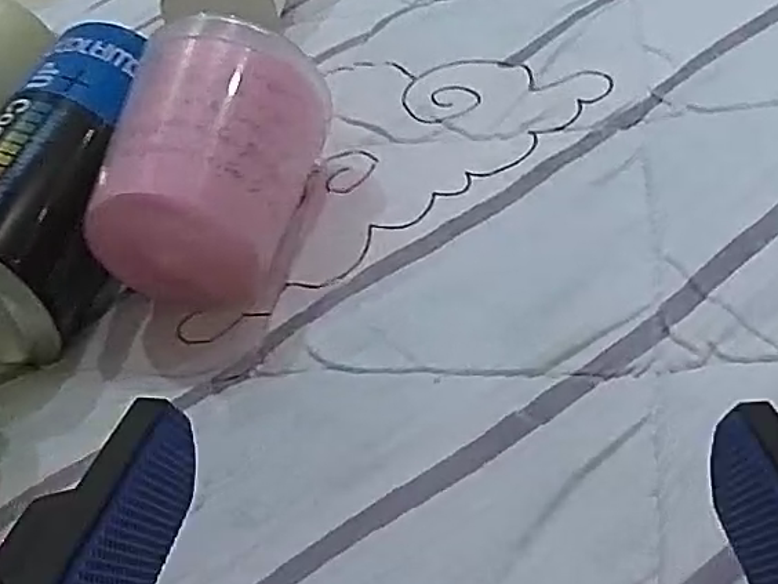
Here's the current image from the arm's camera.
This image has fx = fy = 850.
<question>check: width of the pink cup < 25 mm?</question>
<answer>no</answer>
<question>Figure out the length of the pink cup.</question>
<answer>around 83 mm</answer>
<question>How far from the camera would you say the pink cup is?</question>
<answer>around 226 mm</answer>
